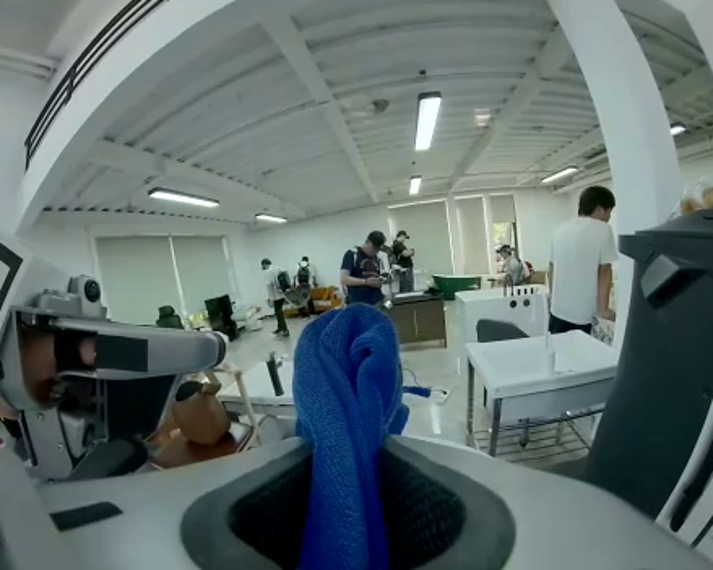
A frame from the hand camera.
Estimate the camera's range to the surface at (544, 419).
approx. 0.78 m
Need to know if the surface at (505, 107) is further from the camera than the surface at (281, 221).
no
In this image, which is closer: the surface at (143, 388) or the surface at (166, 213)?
the surface at (143, 388)
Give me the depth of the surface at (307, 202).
approx. 5.18 m
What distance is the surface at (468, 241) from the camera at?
approx. 5.23 m
